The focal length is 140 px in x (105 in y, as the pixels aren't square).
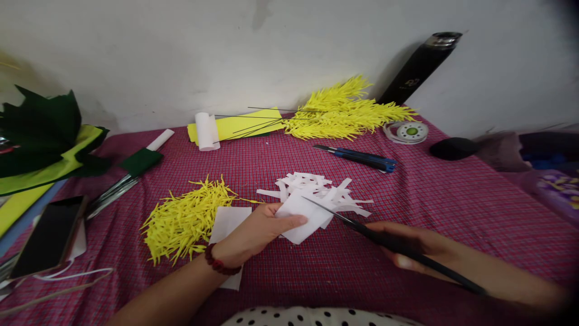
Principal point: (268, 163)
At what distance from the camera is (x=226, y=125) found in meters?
0.420

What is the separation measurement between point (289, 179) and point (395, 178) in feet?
0.722

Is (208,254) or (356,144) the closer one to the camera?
(208,254)

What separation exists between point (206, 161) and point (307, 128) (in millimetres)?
294

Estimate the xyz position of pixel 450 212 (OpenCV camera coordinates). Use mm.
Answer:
(329, 118, 260)

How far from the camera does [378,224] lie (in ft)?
0.674

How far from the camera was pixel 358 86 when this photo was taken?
1.185ft

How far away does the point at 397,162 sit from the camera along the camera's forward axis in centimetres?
31.8

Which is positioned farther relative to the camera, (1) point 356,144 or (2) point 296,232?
(1) point 356,144

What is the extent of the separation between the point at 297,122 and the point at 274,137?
8.7 cm

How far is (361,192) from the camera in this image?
0.955 ft

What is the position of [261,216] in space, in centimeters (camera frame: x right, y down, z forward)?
(-1.0, 10.5, 21.1)

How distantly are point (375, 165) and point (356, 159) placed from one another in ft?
0.132

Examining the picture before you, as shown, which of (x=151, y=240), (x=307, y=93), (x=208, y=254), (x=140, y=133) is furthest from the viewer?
(x=140, y=133)

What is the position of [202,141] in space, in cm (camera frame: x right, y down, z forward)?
(-18.3, -7.9, 39.6)

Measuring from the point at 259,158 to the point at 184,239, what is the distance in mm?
262

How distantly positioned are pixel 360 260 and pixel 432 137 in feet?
1.349

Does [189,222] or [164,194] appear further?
[164,194]

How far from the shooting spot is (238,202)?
1.010 feet

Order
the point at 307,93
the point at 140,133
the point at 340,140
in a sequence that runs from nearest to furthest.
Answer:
the point at 340,140 < the point at 307,93 < the point at 140,133

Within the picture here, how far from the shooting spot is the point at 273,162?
1.179 feet

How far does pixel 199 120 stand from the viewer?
0.422m

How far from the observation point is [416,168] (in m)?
0.311
